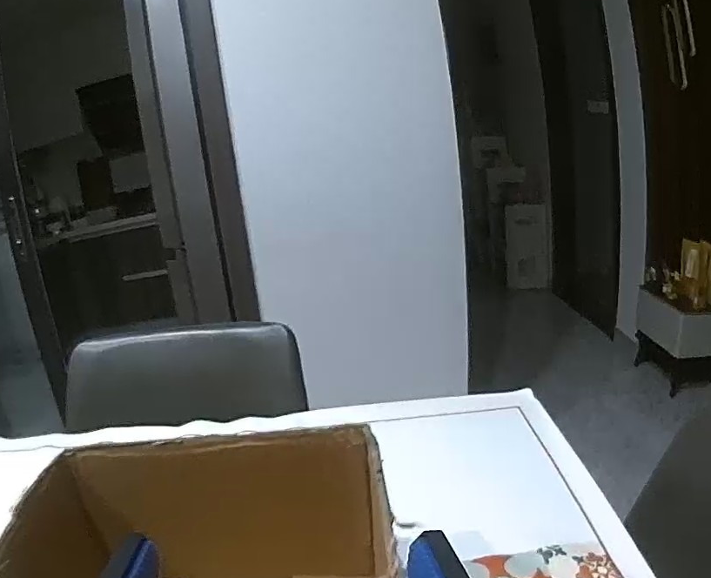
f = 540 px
### Estimate the real-world distance between the spot at (325, 154) and the spot at (34, 122). In m, please.
Roughly 2.9 m

### Camera distance of the spot at (253, 142) (m)?
Roughly 1.4 m

### how far is the spot at (238, 561) from the spot at (408, 379) in real life
In m, please.
Roughly 1.2 m

### Estimate the camera's range to the spot at (325, 154). In m, please.
Roughly 1.4 m

